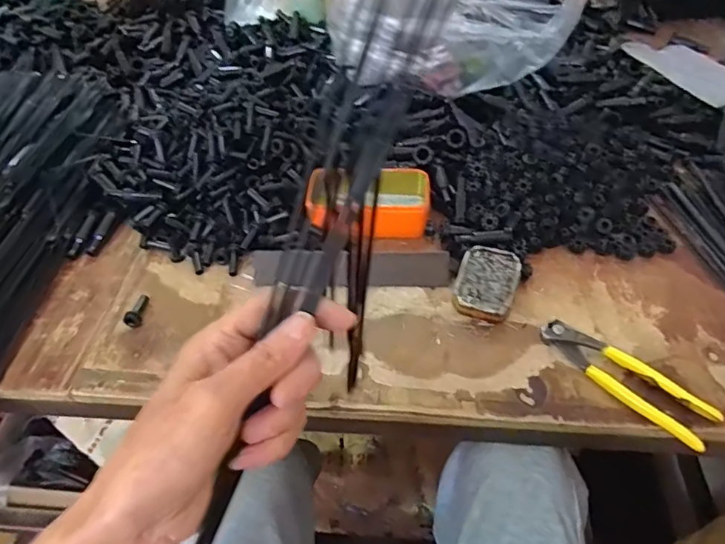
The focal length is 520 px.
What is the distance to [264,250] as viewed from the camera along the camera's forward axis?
24.74 inches

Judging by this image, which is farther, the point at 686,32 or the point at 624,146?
the point at 686,32

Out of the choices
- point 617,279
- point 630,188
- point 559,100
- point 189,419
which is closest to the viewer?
point 189,419

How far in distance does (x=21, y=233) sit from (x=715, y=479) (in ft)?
3.747

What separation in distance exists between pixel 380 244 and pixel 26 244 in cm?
40.2

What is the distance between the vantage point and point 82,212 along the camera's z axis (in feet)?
2.141

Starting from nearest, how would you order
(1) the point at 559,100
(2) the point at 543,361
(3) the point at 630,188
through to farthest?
(2) the point at 543,361
(3) the point at 630,188
(1) the point at 559,100

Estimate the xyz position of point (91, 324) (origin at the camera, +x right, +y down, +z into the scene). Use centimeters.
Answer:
(-29.2, 5.7, 56.8)

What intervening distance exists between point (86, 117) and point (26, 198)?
0.157 meters

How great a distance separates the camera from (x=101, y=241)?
63.8 centimetres

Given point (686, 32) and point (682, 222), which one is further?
point (686, 32)

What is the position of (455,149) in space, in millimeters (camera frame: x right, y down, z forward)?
(123, -161, 689)

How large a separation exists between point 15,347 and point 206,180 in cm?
27.4

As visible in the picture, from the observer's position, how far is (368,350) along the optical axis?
53.1 centimetres

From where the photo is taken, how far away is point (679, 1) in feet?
2.961

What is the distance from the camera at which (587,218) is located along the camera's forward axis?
609 millimetres

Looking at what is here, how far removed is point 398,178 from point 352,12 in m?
0.238

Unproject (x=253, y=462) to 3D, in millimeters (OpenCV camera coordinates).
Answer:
(-54, 95, 263)

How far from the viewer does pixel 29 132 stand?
2.231 feet

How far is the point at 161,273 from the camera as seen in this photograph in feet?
2.002

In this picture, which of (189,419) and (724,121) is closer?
(189,419)

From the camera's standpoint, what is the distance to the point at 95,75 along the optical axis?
2.628ft

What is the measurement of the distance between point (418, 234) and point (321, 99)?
0.797ft
